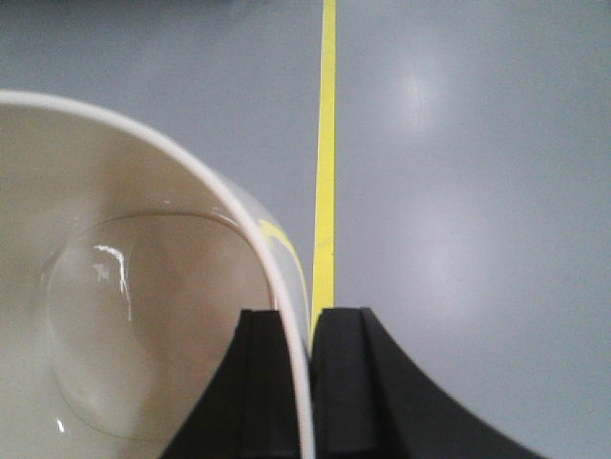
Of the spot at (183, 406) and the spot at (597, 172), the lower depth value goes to the spot at (183, 406).
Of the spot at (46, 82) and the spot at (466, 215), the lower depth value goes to the spot at (466, 215).
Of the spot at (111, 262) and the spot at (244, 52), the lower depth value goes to the spot at (111, 262).
